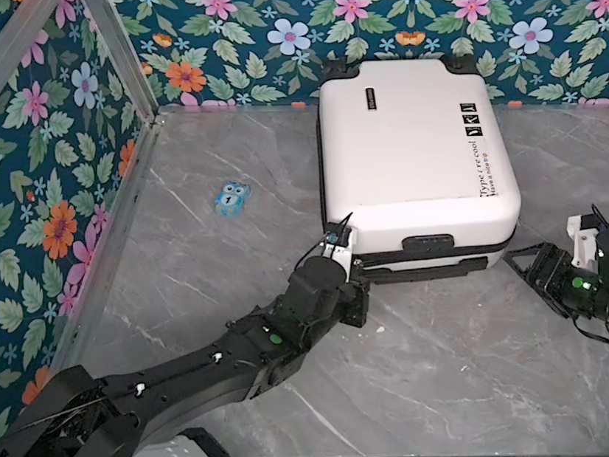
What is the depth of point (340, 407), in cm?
83.4
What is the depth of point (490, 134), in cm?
91.7
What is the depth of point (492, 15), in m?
1.082
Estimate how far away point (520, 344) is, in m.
0.888
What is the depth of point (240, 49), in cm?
113.3
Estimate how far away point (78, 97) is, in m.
1.014
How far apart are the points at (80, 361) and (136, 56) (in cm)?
60.9
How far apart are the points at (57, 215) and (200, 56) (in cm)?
41.9
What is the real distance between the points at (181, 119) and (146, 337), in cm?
50.8
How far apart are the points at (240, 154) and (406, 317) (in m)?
0.493
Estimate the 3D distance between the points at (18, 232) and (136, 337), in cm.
24.9
